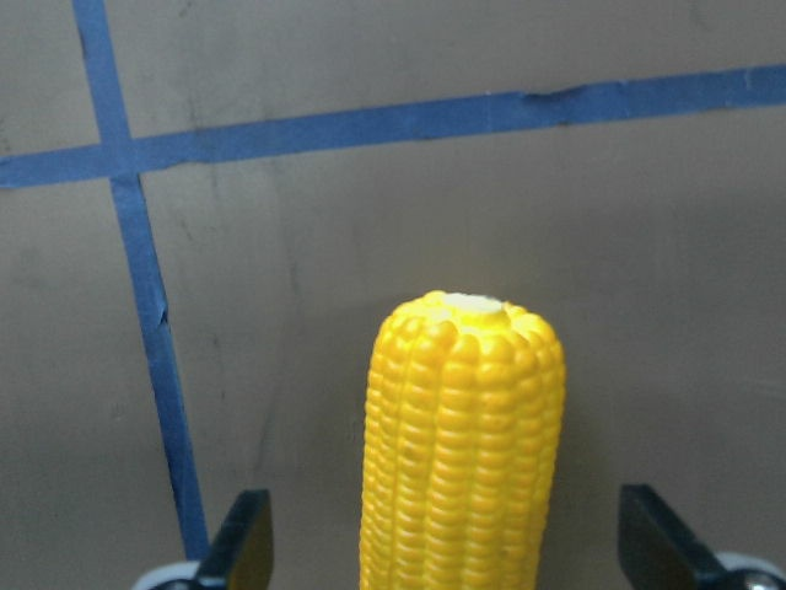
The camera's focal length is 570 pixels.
Operator: Report fingertip-to-corn range.
Robot: 5.2 centimeters
